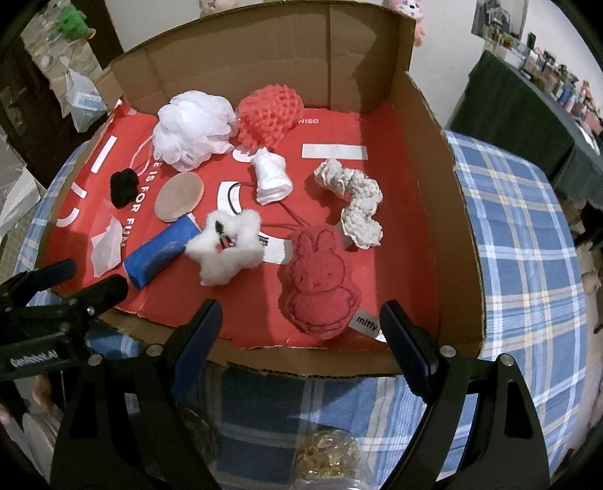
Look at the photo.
Who's farther from the camera here, pixel (335, 260) or pixel (147, 200)? -> Pixel (147, 200).
How do pixel (190, 383) and pixel (448, 253) compare, which is closer to the camera? -> Pixel (190, 383).
Any idea how far pixel (190, 383) is from pixel (342, 376)? -> 0.068m.
What's the depth to pixel (204, 80)? -> 0.210m.
Say whether pixel (342, 376) sits closer to the lens than pixel (394, 106) does. Reply YES or NO. -> YES.
Please give distance of pixel (448, 253) from pixel (204, 80). -> 0.293m.
